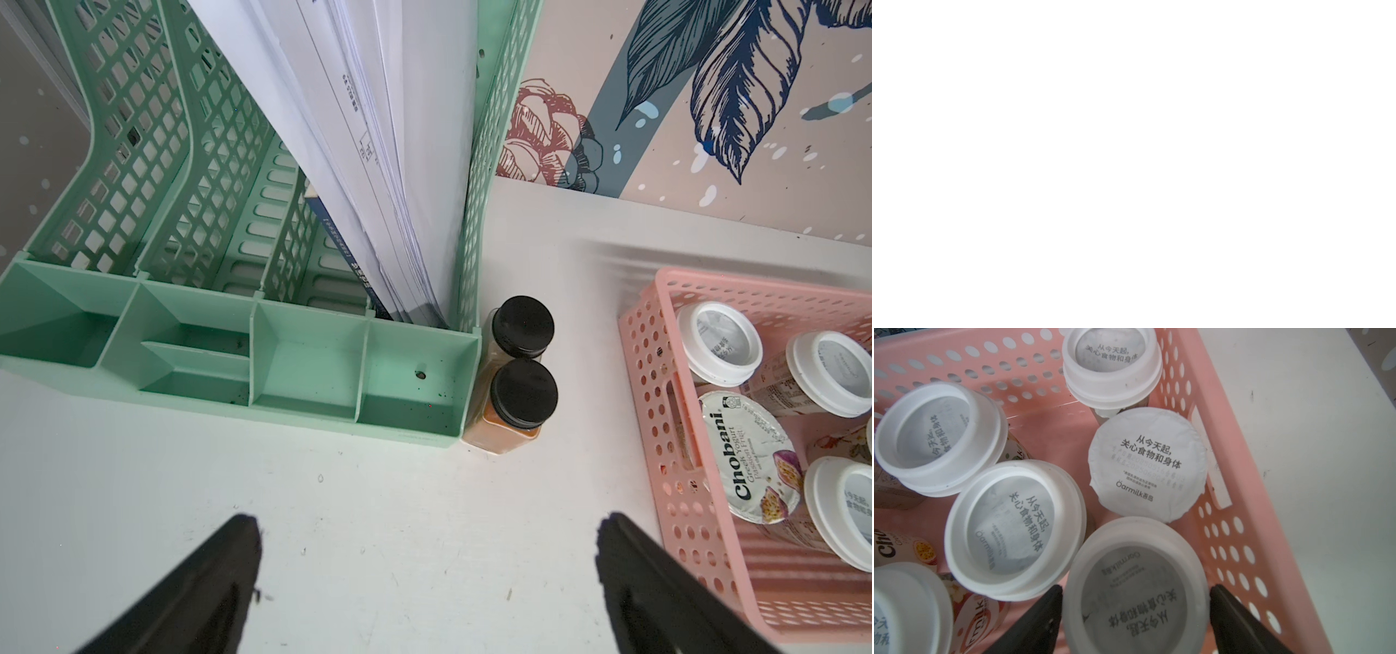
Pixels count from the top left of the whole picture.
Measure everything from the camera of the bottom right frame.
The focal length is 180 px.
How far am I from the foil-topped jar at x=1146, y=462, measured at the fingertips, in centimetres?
6.8 cm
